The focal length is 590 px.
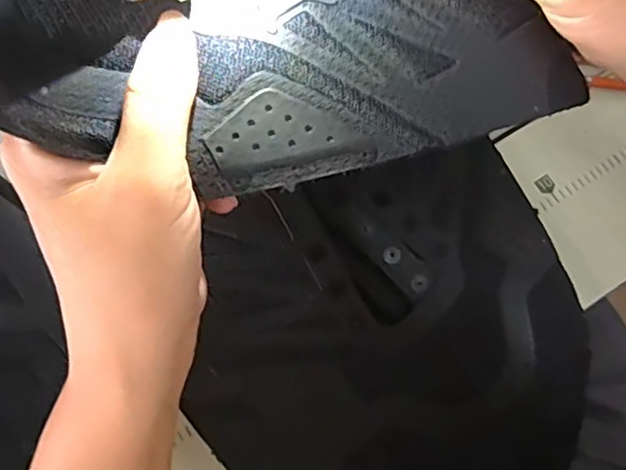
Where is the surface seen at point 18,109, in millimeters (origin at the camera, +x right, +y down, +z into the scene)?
(-86, -37, 175)

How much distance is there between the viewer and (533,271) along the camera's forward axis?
30.5 centimetres

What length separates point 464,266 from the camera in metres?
0.30

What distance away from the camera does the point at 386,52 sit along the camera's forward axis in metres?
0.20

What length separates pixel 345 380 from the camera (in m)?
0.30

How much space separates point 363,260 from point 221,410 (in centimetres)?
10.0

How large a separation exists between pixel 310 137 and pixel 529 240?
0.542 ft

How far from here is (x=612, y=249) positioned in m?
0.36

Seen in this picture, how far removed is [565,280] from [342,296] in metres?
0.12

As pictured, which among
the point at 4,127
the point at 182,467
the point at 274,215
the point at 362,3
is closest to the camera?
the point at 4,127

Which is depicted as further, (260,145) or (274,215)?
(274,215)

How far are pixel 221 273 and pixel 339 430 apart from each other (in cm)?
9.6

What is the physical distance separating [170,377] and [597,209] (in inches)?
11.38

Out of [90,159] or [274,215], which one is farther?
[274,215]

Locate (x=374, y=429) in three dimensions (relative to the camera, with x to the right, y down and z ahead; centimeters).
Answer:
(3.1, 9.5, 29.8)

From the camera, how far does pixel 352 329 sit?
0.29 meters

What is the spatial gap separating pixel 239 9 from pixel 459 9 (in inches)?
3.13

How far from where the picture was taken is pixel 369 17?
0.659 ft

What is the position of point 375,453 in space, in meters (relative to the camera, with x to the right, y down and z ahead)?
(0.031, 0.106, 0.300)

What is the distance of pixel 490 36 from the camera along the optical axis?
21.2 centimetres

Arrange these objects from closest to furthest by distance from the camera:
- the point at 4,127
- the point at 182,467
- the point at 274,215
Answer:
the point at 4,127
the point at 274,215
the point at 182,467

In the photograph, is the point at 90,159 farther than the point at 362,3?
No

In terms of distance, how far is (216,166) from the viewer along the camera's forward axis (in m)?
0.19
